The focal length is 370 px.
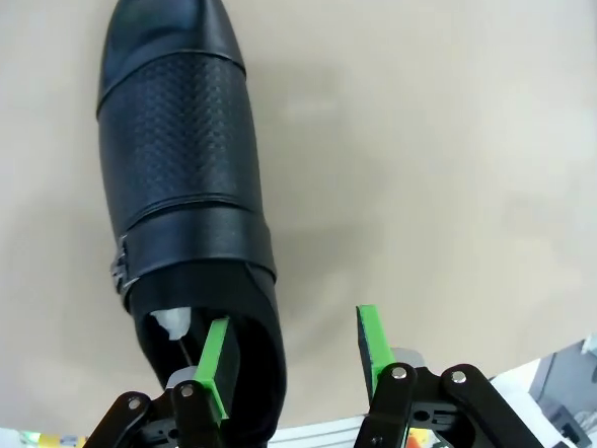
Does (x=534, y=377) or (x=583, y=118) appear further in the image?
(x=534, y=377)

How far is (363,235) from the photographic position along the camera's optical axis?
255 millimetres

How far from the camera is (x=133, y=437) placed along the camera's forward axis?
8.5cm

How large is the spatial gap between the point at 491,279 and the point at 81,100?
1.128 ft

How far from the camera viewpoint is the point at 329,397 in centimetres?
29.5

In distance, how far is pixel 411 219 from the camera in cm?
25.8

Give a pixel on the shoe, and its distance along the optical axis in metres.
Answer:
(177, 163), 0.152 metres

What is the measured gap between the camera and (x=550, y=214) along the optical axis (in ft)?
0.944

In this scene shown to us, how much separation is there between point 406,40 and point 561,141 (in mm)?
178

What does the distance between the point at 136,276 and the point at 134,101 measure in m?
0.082

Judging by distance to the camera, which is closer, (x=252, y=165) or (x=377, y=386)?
(x=377, y=386)

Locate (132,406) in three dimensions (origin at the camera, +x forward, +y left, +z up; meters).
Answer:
(0.091, 0.048, -0.054)

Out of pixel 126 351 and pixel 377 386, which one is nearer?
pixel 377 386

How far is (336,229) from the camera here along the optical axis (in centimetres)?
24.9

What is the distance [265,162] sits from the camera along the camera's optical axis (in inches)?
8.93

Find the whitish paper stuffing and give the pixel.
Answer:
(169, 322)

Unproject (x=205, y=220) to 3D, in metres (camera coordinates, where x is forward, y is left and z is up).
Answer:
(0.147, 0.038, 0.002)

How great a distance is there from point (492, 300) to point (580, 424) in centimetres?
309.6

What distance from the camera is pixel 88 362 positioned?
242mm
